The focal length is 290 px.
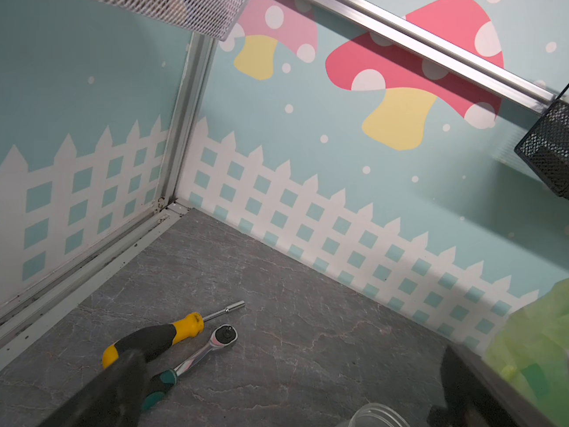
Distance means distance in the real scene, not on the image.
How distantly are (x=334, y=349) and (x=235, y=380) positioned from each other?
0.167 m

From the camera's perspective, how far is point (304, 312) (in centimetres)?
48.8

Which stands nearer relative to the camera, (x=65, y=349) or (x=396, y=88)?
(x=65, y=349)

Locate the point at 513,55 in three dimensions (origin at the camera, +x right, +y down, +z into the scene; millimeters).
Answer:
(357, -231, 441)

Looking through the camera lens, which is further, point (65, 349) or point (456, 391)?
point (65, 349)

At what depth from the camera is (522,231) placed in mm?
537

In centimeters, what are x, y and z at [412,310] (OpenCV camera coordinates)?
(27.7, 19.5, 63.7)

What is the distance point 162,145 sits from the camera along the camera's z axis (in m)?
0.545

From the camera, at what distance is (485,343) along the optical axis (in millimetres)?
634

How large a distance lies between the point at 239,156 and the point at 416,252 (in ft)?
1.299

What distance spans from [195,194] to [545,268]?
70.3 cm

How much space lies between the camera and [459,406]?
3.37 inches

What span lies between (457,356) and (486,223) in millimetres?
561

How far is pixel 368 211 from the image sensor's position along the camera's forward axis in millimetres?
574

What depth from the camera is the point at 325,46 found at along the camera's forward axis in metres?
0.480

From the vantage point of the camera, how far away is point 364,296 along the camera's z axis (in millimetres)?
590

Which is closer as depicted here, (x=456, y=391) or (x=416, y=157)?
(x=456, y=391)

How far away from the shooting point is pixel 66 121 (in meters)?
0.326

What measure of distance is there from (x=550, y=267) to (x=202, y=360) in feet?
2.086

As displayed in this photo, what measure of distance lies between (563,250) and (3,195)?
2.735ft

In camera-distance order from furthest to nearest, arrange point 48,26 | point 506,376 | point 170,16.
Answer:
point 506,376
point 48,26
point 170,16

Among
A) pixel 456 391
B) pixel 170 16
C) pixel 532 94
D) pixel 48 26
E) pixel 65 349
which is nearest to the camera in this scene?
pixel 456 391

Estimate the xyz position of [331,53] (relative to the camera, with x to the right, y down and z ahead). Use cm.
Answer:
(8.0, -25.2, 48.3)
